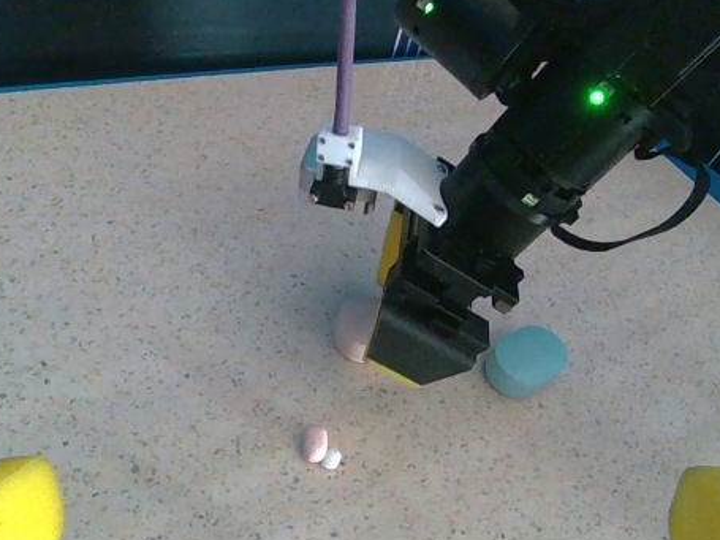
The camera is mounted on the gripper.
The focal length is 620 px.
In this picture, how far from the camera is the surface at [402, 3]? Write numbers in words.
Twenty-nine centimetres.

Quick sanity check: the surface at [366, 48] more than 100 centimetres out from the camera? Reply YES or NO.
NO.

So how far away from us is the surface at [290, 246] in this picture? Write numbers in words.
Forty-six centimetres.

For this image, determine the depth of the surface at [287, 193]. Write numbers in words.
Fifty centimetres.

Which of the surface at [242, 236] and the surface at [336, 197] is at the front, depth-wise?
The surface at [336, 197].

